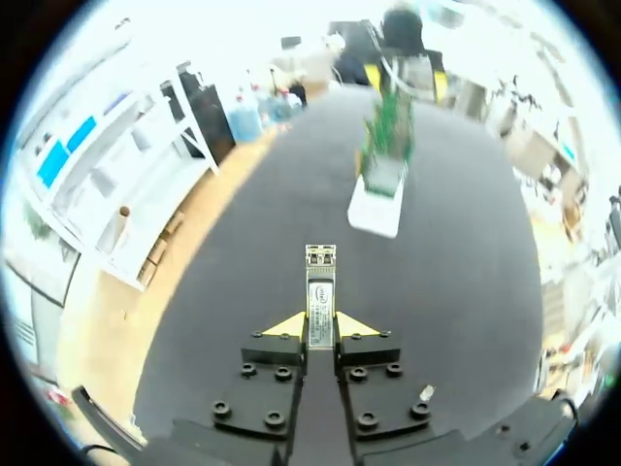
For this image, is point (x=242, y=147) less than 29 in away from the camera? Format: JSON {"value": false}
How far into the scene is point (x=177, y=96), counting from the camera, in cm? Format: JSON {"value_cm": 92.2}
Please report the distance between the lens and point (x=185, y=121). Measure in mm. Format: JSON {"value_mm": 1040}
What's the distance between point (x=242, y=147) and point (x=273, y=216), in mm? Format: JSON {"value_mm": 1755}
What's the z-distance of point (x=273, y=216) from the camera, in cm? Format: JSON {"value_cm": 33.5}
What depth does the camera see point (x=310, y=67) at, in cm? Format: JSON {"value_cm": 236.5}
